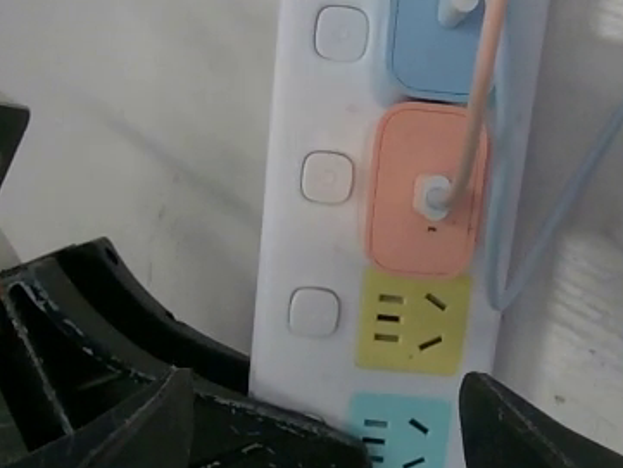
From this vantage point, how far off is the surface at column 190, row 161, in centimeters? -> Around 34.3 cm.
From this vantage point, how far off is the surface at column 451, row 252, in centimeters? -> Around 20.7 cm.
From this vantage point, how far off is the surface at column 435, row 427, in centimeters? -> Around 21.4 cm.
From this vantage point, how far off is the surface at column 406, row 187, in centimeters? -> Around 20.6 cm.
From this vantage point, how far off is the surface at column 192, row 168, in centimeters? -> Around 34.3 cm.
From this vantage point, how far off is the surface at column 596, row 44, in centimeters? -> Around 21.0 cm.
